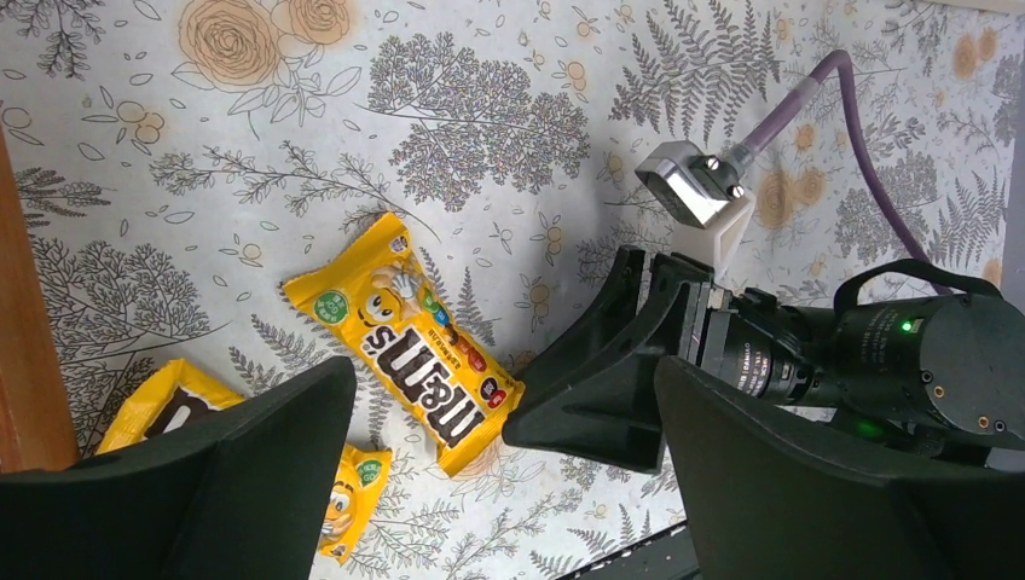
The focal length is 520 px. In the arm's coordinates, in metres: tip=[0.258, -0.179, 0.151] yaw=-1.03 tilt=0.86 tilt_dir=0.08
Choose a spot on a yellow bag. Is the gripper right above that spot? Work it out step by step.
Yellow bag: pixel (368, 295)
Where the gripper would land: (400, 306)
Offset right in the image ~ -0.014 m
Offset up in the image ~ 0.006 m
Image right, in the arm's axes = (cos(yaw), sin(yaw)) = (cos(-1.03), sin(-1.03)) = (0.515, -0.857)
Image up, in the arm's axes = (-sin(yaw), cos(yaw)) = (0.857, 0.515)
Move = offset right * image right + offset up * image up = -0.014 * (0.515, -0.857) + 0.006 * (0.857, 0.515) = (-0.002, 0.015) m
Goal = tip + move = (0.258, -0.179) + (-0.002, 0.015) = (0.256, -0.164) m
Distance to move = sqrt((-0.002)**2 + 0.015**2) = 0.015 m
Lined up (within 0.02 m)? 0.015 < 0.02, so yes
